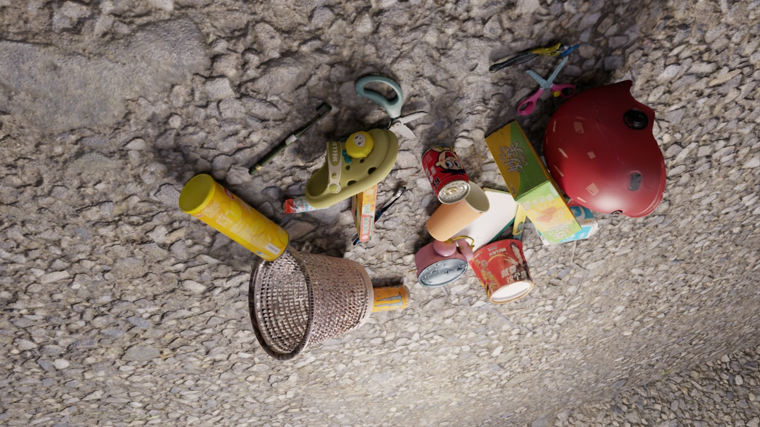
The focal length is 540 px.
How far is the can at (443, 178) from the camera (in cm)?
98.2
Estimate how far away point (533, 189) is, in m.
0.985
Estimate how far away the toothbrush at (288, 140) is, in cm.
88.3
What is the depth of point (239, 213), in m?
0.920
